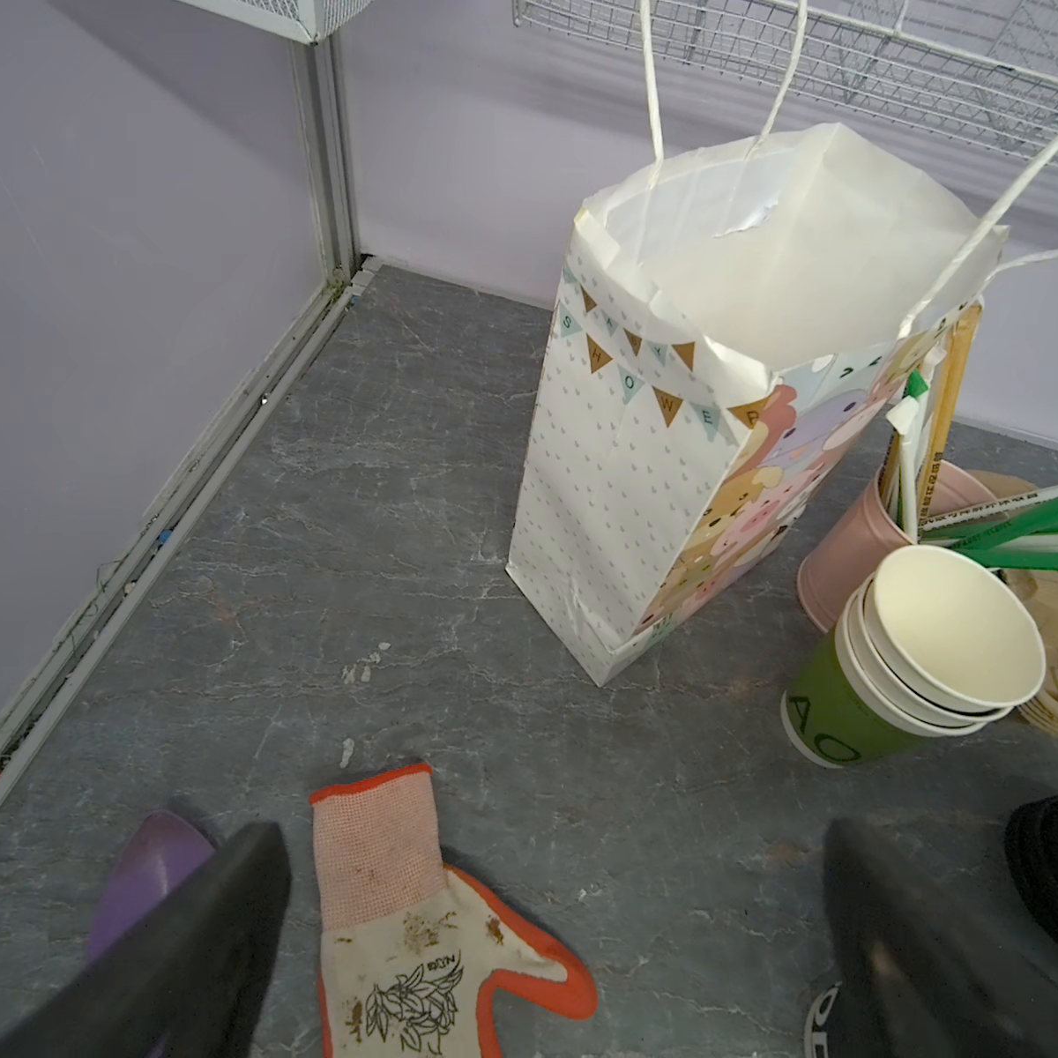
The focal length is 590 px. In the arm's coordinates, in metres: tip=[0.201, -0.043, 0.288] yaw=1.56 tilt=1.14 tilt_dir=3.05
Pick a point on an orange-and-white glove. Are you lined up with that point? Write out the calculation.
Orange-and-white glove: at (422, 942)
Spot straight below the gripper: (453, 965)
Error right in the picture ≈ -0.016 m
Error up in the picture ≈ 0.009 m
Picture right, in the arm's axes = (cos(yaw), sin(yaw)) = (cos(1.56), sin(1.56)) = (0.011, 1.000)
Picture up, in the arm's axes = (-sin(yaw), cos(yaw)) = (-1.000, 0.011)
Move = error right · picture right + error up · picture up = -0.016 · (0.011, 1.000) + 0.009 · (-1.000, 0.011) = (-0.009, -0.016) m
Goal = tip + move = (0.201, -0.043) + (-0.009, -0.016) = (0.192, -0.059) m
Distance to move = √((-0.009)² + (-0.016)²) = 0.018 m
Lined up (within 0.02 m)? 0.018 < 0.02, so yes
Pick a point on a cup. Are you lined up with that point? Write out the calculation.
Cup: at (863, 538)
Spot straight below the gripper: (453, 965)
Error right in the picture ≈ 0.258 m
Error up in the picture ≈ 0.224 m
Picture right, in the arm's axes = (cos(yaw), sin(yaw)) = (cos(1.56), sin(1.56)) = (0.011, 1.000)
Picture up, in the arm's axes = (-sin(yaw), cos(yaw)) = (-1.000, 0.011)
Move = error right · picture right + error up · picture up = 0.258 · (0.011, 1.000) + 0.224 · (-1.000, 0.011) = (-0.221, 0.260) m
Goal = tip + move = (0.201, -0.043) + (-0.221, 0.260) = (-0.020, 0.217) m
Distance to move = √((-0.221)² + 0.260²) = 0.341 m
Lined up (within 0.02 m)? 0.341 ≥ 0.02, so no
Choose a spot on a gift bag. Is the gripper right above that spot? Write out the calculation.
Gift bag: at (775, 266)
Spot straight below the gripper: (453, 965)
Error right in the picture ≈ 0.176 m
Error up in the picture ≈ 0.354 m
Picture right, in the arm's axes = (cos(yaw), sin(yaw)) = (cos(1.56), sin(1.56)) = (0.011, 1.000)
Picture up, in the arm's axes = (-sin(yaw), cos(yaw)) = (-1.000, 0.011)
Move = error right · picture right + error up · picture up = 0.176 · (0.011, 1.000) + 0.354 · (-1.000, 0.011) = (-0.352, 0.180) m
Goal = tip + move = (0.201, -0.043) + (-0.352, 0.180) = (-0.151, 0.137) m
Distance to move = √((-0.352)² + 0.180²) = 0.395 m
Lined up (within 0.02 m)? 0.395 ≥ 0.02, so no
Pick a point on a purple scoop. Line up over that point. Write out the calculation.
Purple scoop: at (164, 850)
Spot straight below the gripper: (453, 965)
Error right in the picture ≈ -0.155 m
Error up in the picture ≈ 0.045 m
Picture right, in the arm's axes = (cos(yaw), sin(yaw)) = (cos(1.56), sin(1.56)) = (0.011, 1.000)
Picture up, in the arm's axes = (-sin(yaw), cos(yaw)) = (-1.000, 0.011)
Move = error right · picture right + error up · picture up = -0.155 · (0.011, 1.000) + 0.045 · (-1.000, 0.011) = (-0.047, -0.155) m
Goal = tip + move = (0.201, -0.043) + (-0.047, -0.155) = (0.154, -0.198) m
Distance to move = √((-0.047)² + (-0.155)²) = 0.162 m
Lined up already (within 0.02 m)? 0.162 ≥ 0.02, so no
